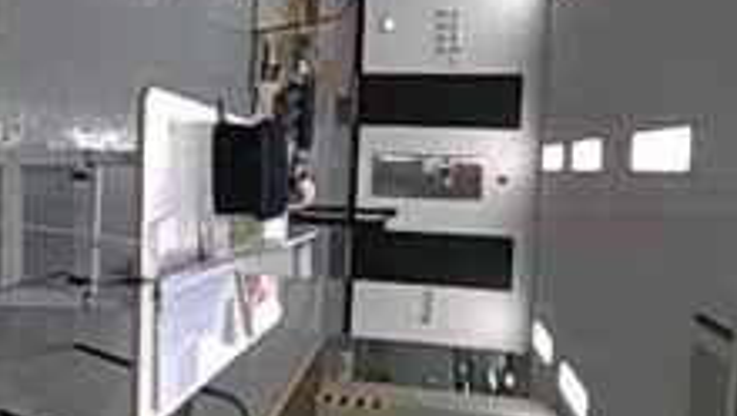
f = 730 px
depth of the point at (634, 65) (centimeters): 602
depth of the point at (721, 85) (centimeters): 438
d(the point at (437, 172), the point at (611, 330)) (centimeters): 307
